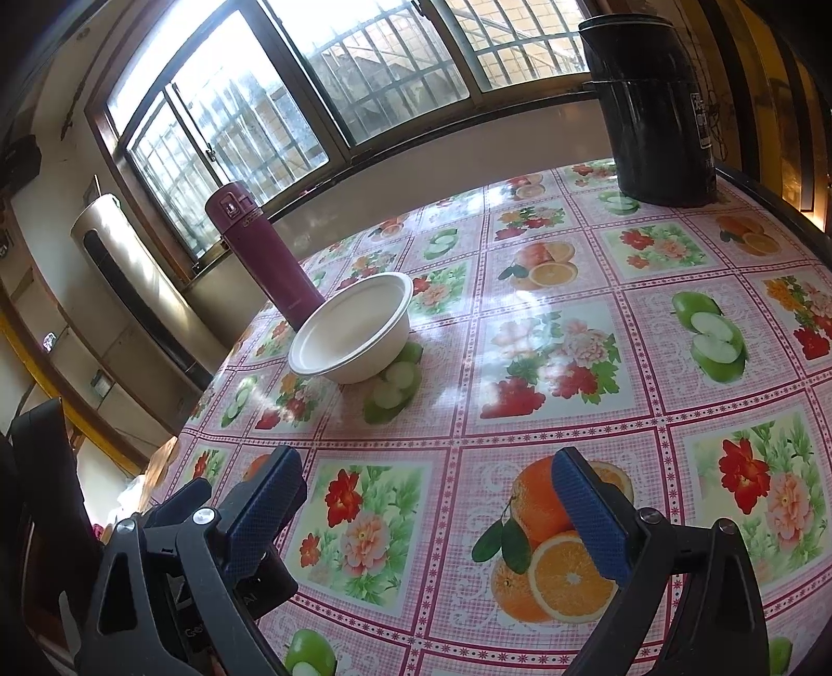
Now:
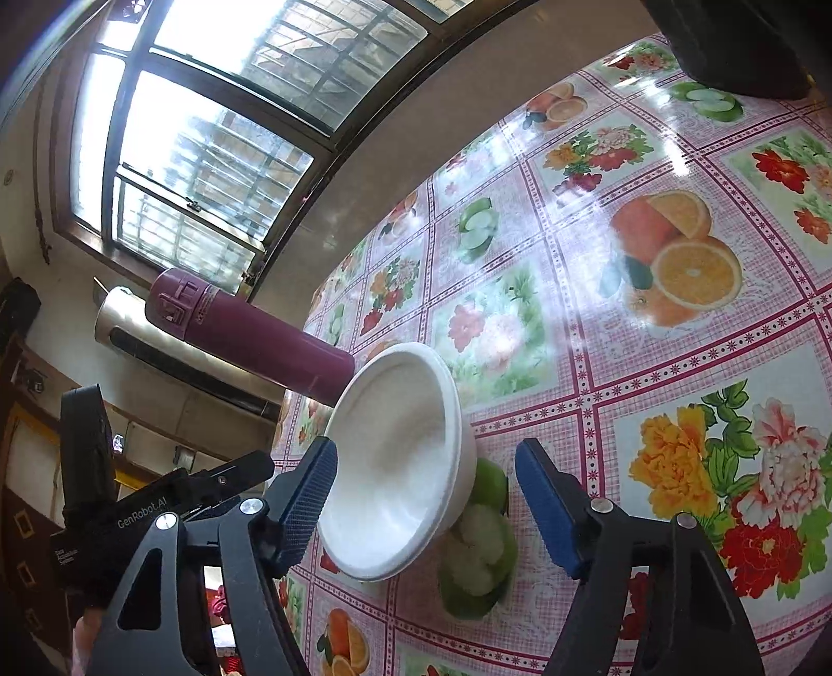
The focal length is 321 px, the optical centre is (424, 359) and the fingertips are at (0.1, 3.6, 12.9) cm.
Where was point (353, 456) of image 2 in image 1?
[324, 332]
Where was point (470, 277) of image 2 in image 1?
[428, 266]
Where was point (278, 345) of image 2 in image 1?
[282, 267]
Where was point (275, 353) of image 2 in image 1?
[277, 272]
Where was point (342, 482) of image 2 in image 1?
[312, 345]
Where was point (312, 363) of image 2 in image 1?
[298, 290]
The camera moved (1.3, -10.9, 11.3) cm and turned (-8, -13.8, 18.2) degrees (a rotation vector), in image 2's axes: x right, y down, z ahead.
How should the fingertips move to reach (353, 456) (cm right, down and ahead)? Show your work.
Match in image 1: (324, 332)
Lens distortion: small
Without the rotation = (324, 332) rotated by (8, 13.8, -18.2) degrees = (392, 309)
Shift in y = 309 - 456 = -147 px
Pixels from centre = 309 - 359 = -50 px
Depth = (focal length * move down - pixels from centre * move ahead) / shift = (321 * (-10.9) - (-50) * 11.3) / (-147) = (-3498.9 - (-565)) / (-147) = -2933.9 / (-147) = 20.0 cm
Right of the camera: about -4.6 cm
Down from the camera: about 6.4 cm
From the fingertips = (right, down, depth) - fingertips = (-4.6, 6.4, 20.0) - (0.1, 3.6, 12.9) = (-4.7, 2.8, 7.1) cm
Between the fingers? no
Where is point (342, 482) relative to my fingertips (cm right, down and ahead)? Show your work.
Match in image 1: (312, 345)
Lens distortion: small
Without the rotation = (312, 345) rotated by (8, 13.8, -18.2) degrees = (386, 325)
Shift in y = 325 - 482 = -157 px
Pixels from centre = 325 - 359 = -34 px
Depth = (focal length * move down - pixels from centre * move ahead) / shift = (321 * (-10.9) - (-34) * 11.3) / (-157) = (-3498.9 - (-384.2)) / (-157) = -3114.7 / (-157) = 19.8 cm
Right of the camera: about -5.4 cm
Down from the camera: about 8.3 cm
From the fingertips = (right, down, depth) - fingertips = (-5.4, 8.3, 19.8) - (0.1, 3.6, 12.9) = (-5.5, 4.7, 6.9) cm
Between the fingers? no
